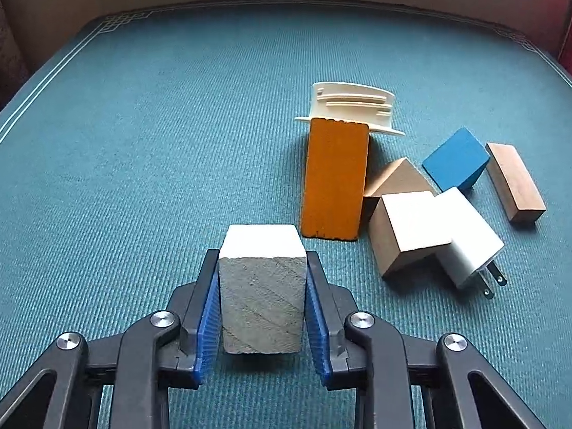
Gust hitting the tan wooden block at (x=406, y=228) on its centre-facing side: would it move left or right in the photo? right
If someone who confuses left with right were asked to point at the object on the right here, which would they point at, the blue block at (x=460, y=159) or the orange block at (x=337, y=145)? the orange block
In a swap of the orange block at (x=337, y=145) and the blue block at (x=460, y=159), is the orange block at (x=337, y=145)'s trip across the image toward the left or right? right
